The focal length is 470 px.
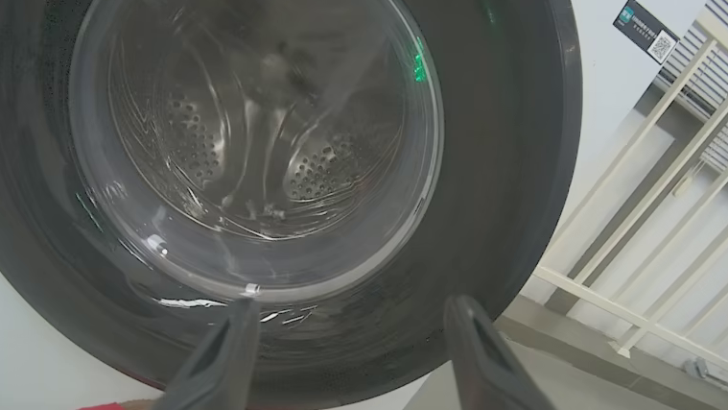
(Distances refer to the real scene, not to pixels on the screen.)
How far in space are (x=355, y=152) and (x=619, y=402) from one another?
1602mm

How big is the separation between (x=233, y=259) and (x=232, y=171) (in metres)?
0.091

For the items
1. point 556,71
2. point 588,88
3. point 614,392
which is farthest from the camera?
point 614,392

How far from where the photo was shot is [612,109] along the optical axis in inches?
17.89

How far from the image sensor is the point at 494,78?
1.271ft

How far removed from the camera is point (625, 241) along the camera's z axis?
1773mm

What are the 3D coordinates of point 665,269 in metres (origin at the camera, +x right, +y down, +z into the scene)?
(1.137, 0.243, 1.738)

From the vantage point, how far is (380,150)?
44.6cm

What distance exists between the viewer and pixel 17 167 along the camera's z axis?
371 millimetres

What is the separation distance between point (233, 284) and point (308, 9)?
0.265m

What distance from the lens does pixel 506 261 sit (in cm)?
39.2

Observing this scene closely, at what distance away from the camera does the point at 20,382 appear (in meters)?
0.482

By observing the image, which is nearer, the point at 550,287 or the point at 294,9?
the point at 294,9

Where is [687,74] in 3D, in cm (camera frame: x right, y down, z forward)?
(95.9, -38.4, 143.2)

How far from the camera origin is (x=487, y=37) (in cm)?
37.7

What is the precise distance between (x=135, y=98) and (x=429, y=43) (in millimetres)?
262

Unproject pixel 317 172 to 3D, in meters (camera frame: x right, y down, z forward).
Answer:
(-0.045, -0.030, 0.465)

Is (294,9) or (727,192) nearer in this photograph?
(294,9)

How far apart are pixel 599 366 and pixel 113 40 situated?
71.78 inches

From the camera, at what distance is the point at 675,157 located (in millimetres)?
1634

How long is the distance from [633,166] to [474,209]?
151.8 cm

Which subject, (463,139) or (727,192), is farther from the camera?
(727,192)

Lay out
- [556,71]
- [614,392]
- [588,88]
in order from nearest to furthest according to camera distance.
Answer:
[556,71], [588,88], [614,392]
